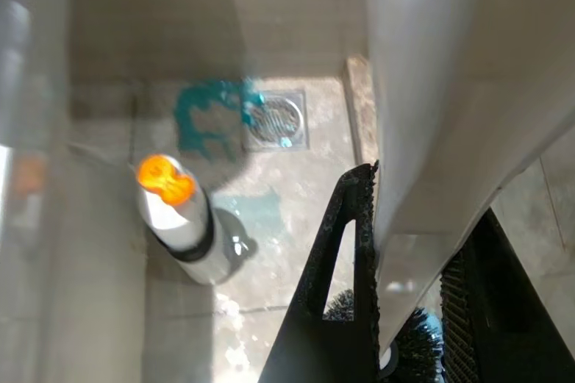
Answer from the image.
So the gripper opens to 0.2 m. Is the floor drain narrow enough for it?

Yes

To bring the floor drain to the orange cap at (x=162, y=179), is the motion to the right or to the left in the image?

Left

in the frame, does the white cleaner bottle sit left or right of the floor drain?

Left

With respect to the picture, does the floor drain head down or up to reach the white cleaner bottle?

Down

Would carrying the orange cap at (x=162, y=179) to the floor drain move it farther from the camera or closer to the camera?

Farther

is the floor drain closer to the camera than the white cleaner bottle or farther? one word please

Farther

